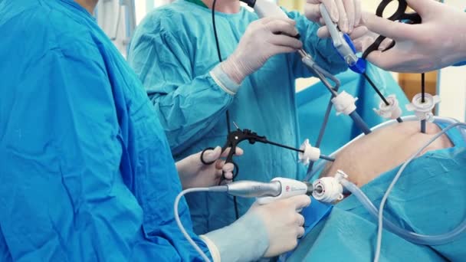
| the laparoscopic instrument at (251,139) z-depth | 1.5 meters |
| distance from camera to the white latex glove at (260,46) | 1.6 meters |
| camera range to pixel (426,57) | 1.3 meters |
| pixel (378,21) distance from lens | 1.4 meters |
| distance camera to pixel (415,27) | 1.3 meters |
| Distance (the white latex glove at (260,46), the laparoscopic instrument at (251,139)) | 0.2 meters |
| pixel (20,85) camera depth | 1.1 meters |
| pixel (415,27) distance from pixel (20,85) | 0.7 meters |
